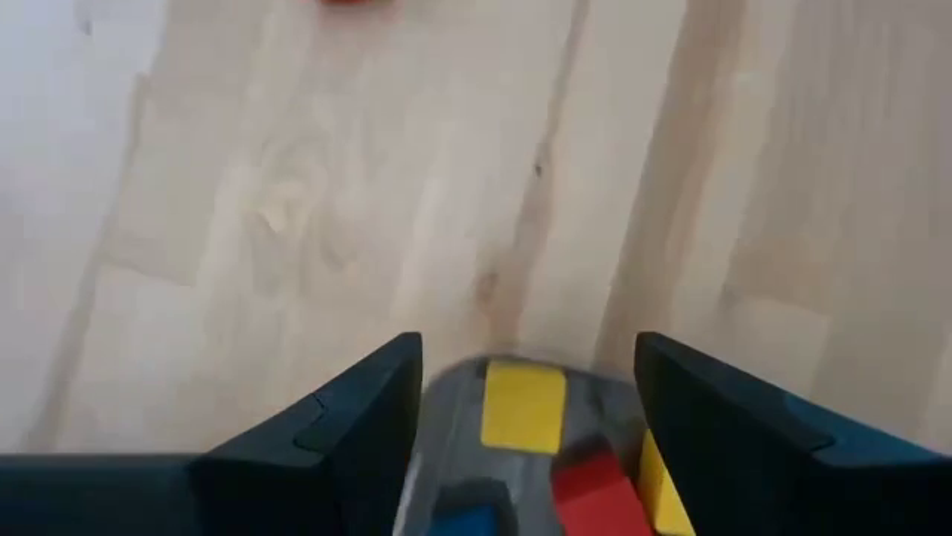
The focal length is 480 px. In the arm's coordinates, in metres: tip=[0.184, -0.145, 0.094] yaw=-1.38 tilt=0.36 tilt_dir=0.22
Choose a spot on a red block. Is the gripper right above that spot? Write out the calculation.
Red block: at (600, 511)
Going straight down, the gripper lands at: (506, 317)
Gap right in the image: about 0.034 m
Gap up in the image: about -0.069 m
Image right, in the arm's axes = (cos(yaw), sin(yaw)) = (cos(-1.38), sin(-1.38)) = (0.190, -0.982)
Image up, in the arm's axes = (-sin(yaw), cos(yaw)) = (0.982, 0.190)
Move = gap right * image right + gap up * image up = 0.034 * (0.190, -0.982) + (-0.069) * (0.982, 0.190) = (-0.061, -0.046) m
New position = tip + move = (0.184, -0.145) + (-0.061, -0.046) = (0.123, -0.191) m
Distance to move = sqrt((-0.061)^2 + (-0.046)^2) = 0.076 m
Lined up (within 0.02 m)? 0.076 >= 0.02, so no
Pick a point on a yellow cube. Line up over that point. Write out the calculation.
Yellow cube: at (524, 401)
Going straight down, the gripper lands at: (506, 317)
Gap right in the image: about 0.005 m
Gap up in the image: about -0.028 m
Image right, in the arm's axes = (cos(yaw), sin(yaw)) = (cos(-1.38), sin(-1.38)) = (0.190, -0.982)
Image up, in the arm's axes = (-sin(yaw), cos(yaw)) = (0.982, 0.190)
Move = gap right * image right + gap up * image up = 0.005 * (0.190, -0.982) + (-0.028) * (0.982, 0.190) = (-0.027, -0.010) m
New position = tip + move = (0.184, -0.145) + (-0.027, -0.010) = (0.157, -0.155) m
Distance to move = sqrt((-0.027)^2 + (-0.010)^2) = 0.029 m
Lined up before the move (within 0.02 m)? 0.029 >= 0.02, so no
